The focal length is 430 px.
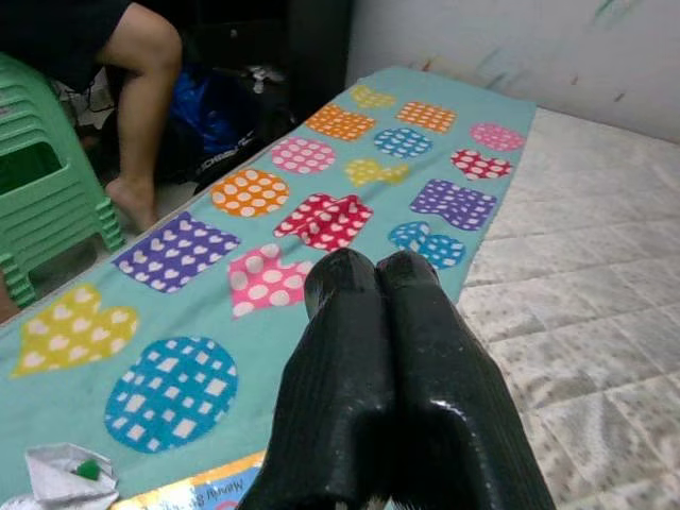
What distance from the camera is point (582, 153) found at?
0.996 m

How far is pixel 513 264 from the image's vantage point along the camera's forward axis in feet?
2.197

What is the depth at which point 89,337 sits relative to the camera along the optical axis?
492 millimetres

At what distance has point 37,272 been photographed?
3.434ft

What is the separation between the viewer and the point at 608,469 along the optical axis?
439 mm

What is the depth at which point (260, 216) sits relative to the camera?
2.259 feet

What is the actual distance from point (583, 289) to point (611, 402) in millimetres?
191

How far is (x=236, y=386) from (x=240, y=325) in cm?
8.3

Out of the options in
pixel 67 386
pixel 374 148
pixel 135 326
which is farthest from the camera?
pixel 374 148

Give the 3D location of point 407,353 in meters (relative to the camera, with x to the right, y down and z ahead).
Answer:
(0.010, 0.015, 0.065)

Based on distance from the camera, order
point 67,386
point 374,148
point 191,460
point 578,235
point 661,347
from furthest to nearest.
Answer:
point 374,148, point 578,235, point 661,347, point 67,386, point 191,460

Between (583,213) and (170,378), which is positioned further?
(583,213)

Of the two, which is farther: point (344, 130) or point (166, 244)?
point (344, 130)

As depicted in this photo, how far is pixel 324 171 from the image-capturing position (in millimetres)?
807

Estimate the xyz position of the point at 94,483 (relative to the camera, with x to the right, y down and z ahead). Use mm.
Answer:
(-209, 195, 366)

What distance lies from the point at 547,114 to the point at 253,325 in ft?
3.337

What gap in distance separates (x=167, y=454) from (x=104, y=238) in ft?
2.774

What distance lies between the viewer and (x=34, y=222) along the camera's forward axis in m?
0.928

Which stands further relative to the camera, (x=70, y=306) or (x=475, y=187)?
(x=475, y=187)

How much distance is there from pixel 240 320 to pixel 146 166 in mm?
713

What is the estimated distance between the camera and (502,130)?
1.032 metres

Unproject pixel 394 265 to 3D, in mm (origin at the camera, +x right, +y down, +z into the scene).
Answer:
(12, 3, 95)

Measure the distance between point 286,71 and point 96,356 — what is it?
872mm
